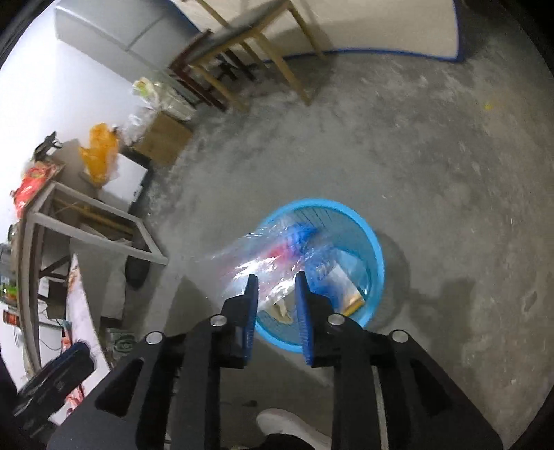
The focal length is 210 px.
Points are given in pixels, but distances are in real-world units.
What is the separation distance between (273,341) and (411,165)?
544 mm

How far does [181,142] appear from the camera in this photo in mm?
1176

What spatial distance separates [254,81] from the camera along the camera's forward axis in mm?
1039

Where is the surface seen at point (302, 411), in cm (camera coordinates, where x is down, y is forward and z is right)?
(50.1, 42.5, 7.8)

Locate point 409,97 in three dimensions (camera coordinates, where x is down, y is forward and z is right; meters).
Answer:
(-0.454, 0.522, 0.466)

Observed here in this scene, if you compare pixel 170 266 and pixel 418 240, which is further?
pixel 170 266

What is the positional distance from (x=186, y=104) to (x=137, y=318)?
1.479m

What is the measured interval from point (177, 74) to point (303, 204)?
99.9 centimetres

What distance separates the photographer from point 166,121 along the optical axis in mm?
1039

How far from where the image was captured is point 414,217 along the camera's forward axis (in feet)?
1.458

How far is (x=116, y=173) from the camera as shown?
117.7 cm

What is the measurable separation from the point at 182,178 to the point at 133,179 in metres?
0.546

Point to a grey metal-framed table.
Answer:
[86, 215]

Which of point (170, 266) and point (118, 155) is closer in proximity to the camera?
point (170, 266)

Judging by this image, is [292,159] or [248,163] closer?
[292,159]

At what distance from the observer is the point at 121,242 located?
114.5cm

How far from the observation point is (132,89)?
51.31 inches

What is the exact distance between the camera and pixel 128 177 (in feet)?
4.057
